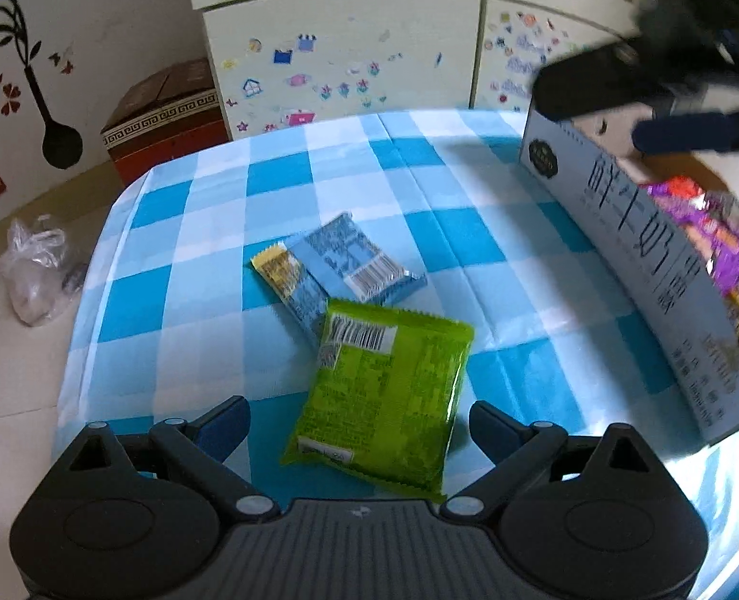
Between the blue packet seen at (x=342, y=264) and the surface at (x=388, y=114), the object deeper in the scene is the surface at (x=388, y=114).
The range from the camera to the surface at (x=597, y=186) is 0.200 m.
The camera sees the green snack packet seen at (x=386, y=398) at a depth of 0.143 m.
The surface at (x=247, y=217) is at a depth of 0.244 m.
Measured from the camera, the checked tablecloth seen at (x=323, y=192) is 0.256 m away.
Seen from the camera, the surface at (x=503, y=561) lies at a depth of 0.043 m.
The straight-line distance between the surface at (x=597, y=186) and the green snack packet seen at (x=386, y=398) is 0.200 m.
